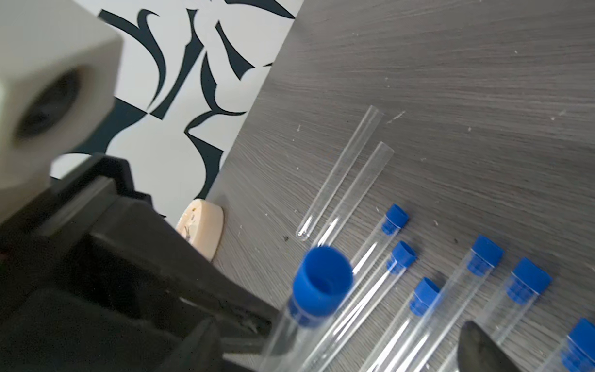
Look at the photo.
the spot at (173, 93) distance from viewpoint:
68 centimetres
the spot at (277, 66) distance from viewpoint:
68 centimetres
the spot at (422, 225) depth beyond the spot at (533, 301):
8 centimetres
the spot at (268, 163) depth from viewpoint:
53 centimetres
camera proximity the spot at (388, 272) vs the spot at (591, 143):
The spot at (591, 143)
